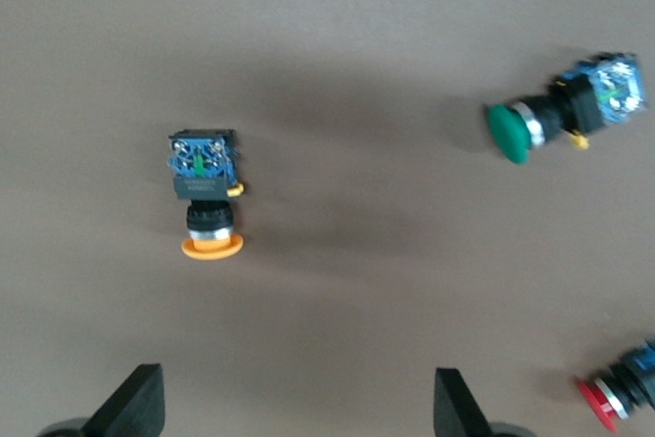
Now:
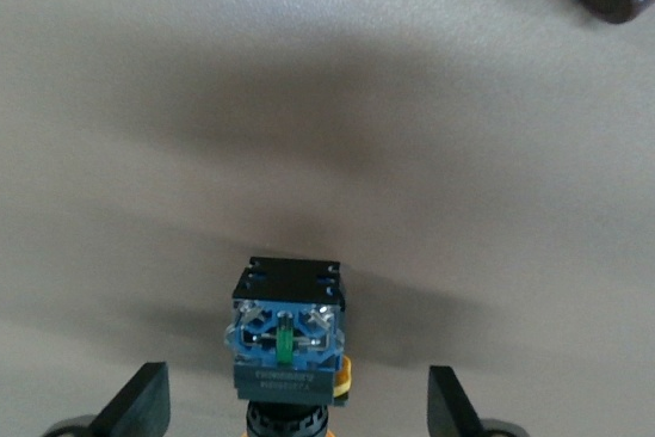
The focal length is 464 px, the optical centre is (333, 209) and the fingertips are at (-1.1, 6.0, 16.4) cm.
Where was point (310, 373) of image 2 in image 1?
[213, 179]
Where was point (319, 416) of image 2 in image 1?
[224, 212]
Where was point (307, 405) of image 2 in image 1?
[215, 201]
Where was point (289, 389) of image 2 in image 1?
[203, 191]
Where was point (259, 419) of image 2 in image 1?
[191, 213]
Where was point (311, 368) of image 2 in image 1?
[214, 177]
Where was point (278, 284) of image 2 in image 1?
[195, 133]
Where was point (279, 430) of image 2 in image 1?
[201, 216]
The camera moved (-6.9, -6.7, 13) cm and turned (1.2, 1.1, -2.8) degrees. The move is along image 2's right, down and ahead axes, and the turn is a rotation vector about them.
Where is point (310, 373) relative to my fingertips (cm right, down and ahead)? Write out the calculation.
Match in image 1: (213, 179)
Lens distortion: small
Without the rotation = (213, 179) rotated by (-1.2, -1.1, 2.8) degrees = (205, 183)
Shift in y = 183 - 373 = -190 px
Pixels from centre = 183 - 209 = -26 px
Depth = (focal length * move down - pixels from centre * move ahead) / shift = (464 * (-6.7) - (-26) * 13) / (-190) = (-3108.8 - (-338)) / (-190) = -2770.8 / (-190) = 14.6 cm
Right of the camera = (x - centre x) * depth / focal length = (310 - 333) * 14.6 / 464 = -0.7 cm
Down from the camera = (y - centre y) * depth / focal length = (373 - 209) * 14.6 / 464 = 5.2 cm
Offset = (right, down, depth) - fingertips = (-0.7, 5.2, 14.6) - (-1.1, 6.0, 16.4) = (0.4, -0.8, -1.8) cm
Would the fingertips close on that exact spot? yes
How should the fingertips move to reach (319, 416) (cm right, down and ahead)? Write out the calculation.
Match in image 1: (224, 212)
Lens distortion: small
Without the rotation = (224, 212) rotated by (-1.2, -1.1, 2.8) degrees = (214, 216)
Shift in y = 216 - 416 = -200 px
Pixels from centre = 216 - 209 = 7 px
Depth = (focal length * move down - pixels from centre * move ahead) / shift = (464 * (-6.7) - 7 * 13) / (-200) = (-3108.8 - 91) / (-200) = -3199.8 / (-200) = 16.0 cm
Right of the camera = (x - centre x) * depth / focal length = (319 - 333) * 16.0 / 464 = -0.5 cm
Down from the camera = (y - centre y) * depth / focal length = (416 - 209) * 16.0 / 464 = 7.1 cm
Offset = (right, down, depth) - fingertips = (-0.5, 7.1, 16.0) - (-1.1, 6.0, 16.4) = (0.6, 1.1, -0.4) cm
Would the fingertips close on that exact spot? maybe
